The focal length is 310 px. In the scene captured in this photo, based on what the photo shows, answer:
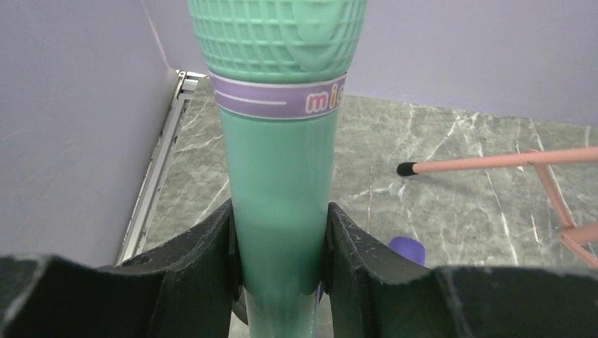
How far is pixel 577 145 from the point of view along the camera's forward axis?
46.4 centimetres

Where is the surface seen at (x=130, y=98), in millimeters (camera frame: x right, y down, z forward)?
(-213, -92, 382)

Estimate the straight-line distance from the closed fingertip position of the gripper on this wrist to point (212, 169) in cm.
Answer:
29.4

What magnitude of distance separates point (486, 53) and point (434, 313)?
459mm

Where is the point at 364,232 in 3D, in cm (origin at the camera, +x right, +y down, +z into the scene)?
(2.2, 2.1, 10.2)

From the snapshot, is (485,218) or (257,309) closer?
(257,309)

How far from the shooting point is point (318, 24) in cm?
6.6

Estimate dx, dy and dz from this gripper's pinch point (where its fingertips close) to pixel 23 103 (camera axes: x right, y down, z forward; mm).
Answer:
(-212, -71, 89)

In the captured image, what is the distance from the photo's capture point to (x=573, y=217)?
1.355ft

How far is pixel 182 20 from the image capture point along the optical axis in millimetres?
409

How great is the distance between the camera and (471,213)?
41.0 cm

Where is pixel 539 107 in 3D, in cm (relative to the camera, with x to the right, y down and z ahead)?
(37.0, -9.8, 46.2)

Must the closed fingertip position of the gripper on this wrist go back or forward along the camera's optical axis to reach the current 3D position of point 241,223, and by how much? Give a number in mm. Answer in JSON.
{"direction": "back", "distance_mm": 40}

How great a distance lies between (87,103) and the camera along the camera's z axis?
1.012ft

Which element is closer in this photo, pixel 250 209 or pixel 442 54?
pixel 250 209

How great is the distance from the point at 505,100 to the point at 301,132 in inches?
19.62

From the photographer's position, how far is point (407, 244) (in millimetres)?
344

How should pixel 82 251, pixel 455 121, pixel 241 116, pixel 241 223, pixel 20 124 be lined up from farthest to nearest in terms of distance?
pixel 455 121 → pixel 82 251 → pixel 20 124 → pixel 241 223 → pixel 241 116

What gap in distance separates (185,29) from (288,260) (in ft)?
1.36

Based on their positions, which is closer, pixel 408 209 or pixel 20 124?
pixel 20 124

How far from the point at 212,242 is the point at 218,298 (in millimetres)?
23

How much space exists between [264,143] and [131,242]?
1.206ft

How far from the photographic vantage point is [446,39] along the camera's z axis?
1.273 ft

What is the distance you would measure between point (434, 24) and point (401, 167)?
0.19 metres

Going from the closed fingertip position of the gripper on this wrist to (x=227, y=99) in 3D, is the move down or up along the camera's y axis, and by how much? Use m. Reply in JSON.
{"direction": "up", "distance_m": 0.036}

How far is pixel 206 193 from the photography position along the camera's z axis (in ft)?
1.33

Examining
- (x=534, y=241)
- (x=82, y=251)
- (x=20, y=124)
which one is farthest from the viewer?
(x=534, y=241)
